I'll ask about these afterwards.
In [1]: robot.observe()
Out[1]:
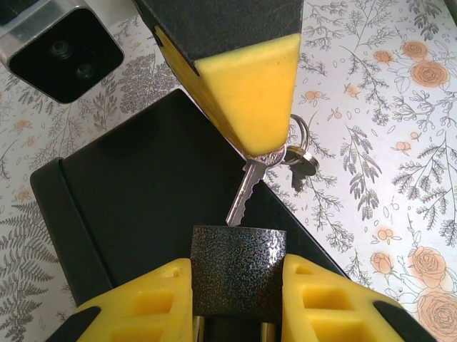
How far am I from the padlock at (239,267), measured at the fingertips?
9 mm
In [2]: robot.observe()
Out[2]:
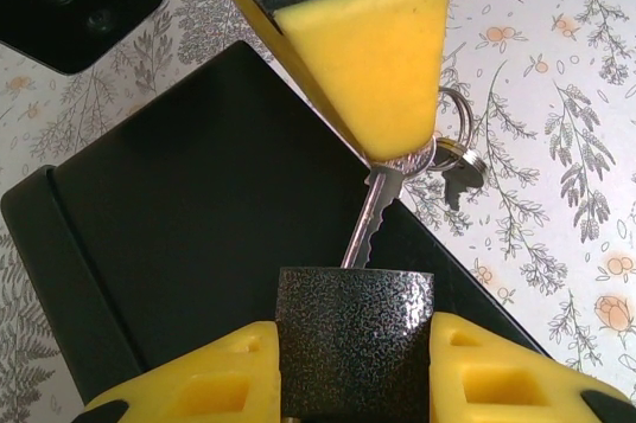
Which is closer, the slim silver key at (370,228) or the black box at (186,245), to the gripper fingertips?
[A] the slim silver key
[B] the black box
[A] the slim silver key
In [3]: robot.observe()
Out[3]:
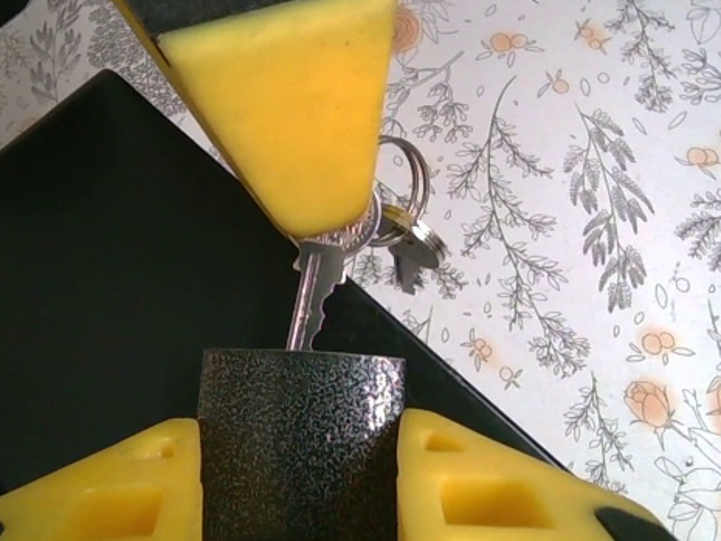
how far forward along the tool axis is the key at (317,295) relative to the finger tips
21 mm
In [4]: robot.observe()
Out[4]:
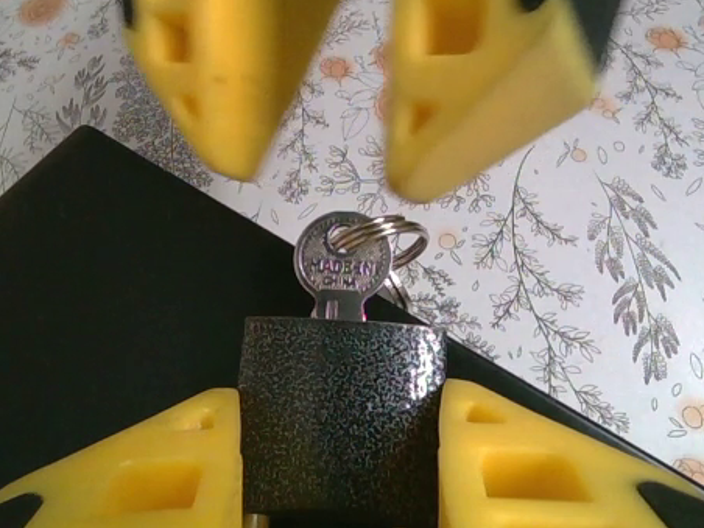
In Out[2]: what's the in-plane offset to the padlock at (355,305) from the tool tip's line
right 0 mm, then up 11 mm
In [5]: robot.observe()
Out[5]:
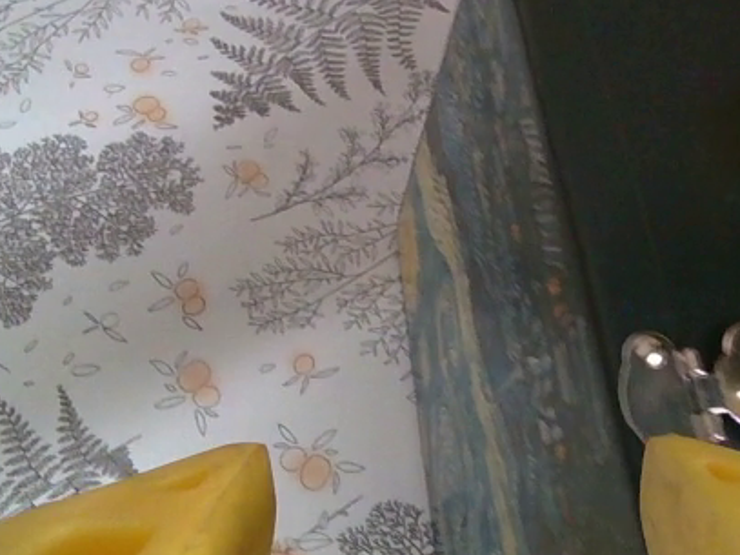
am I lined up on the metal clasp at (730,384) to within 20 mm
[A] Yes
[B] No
[B] No
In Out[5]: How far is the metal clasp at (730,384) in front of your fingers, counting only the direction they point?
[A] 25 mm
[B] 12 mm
[A] 25 mm
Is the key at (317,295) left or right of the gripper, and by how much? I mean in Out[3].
right 4 mm
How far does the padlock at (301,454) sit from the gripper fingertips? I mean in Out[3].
9 mm
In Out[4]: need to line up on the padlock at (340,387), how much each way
right 0 mm, then up 10 mm
